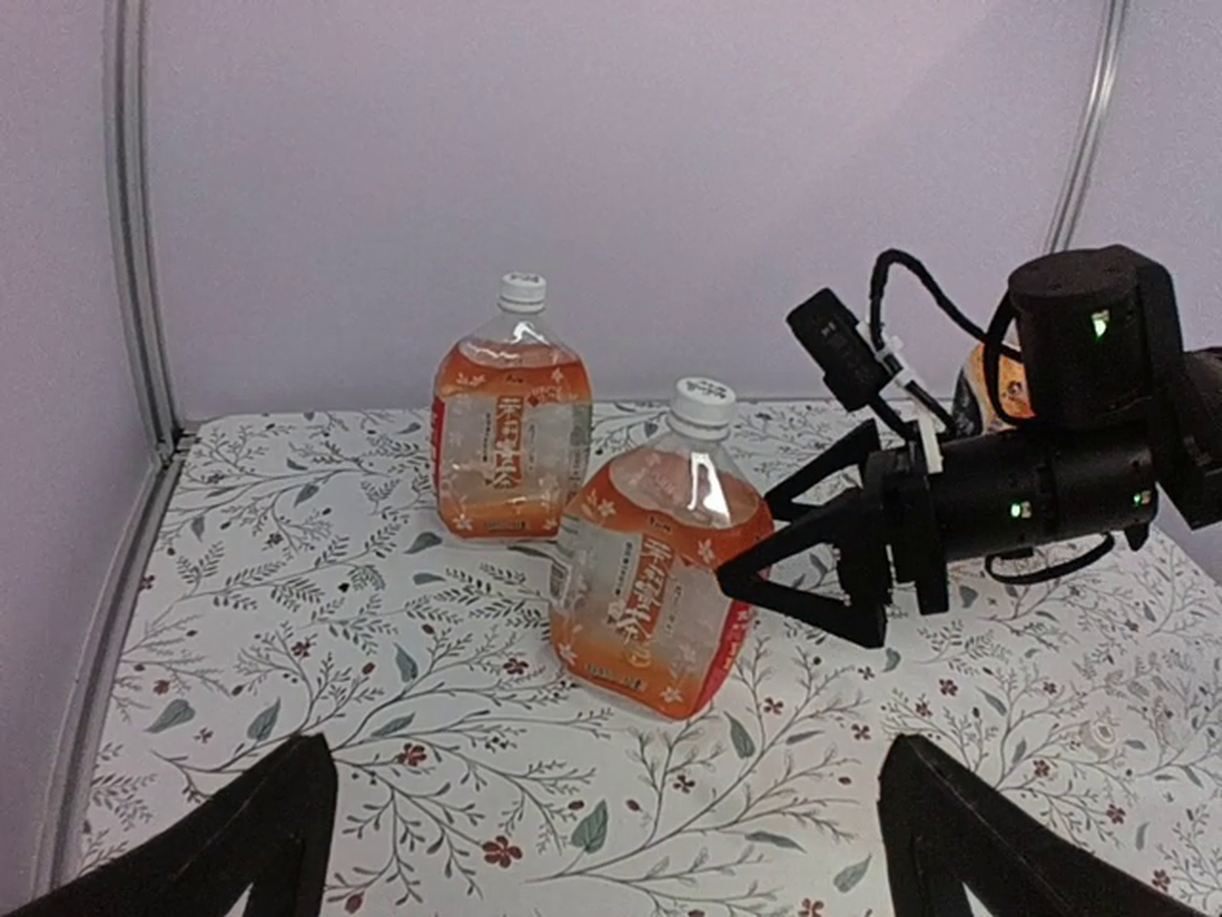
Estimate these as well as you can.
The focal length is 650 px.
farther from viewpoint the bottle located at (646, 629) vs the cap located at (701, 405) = bottle
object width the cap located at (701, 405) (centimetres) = 3.0
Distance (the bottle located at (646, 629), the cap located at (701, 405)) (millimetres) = 136
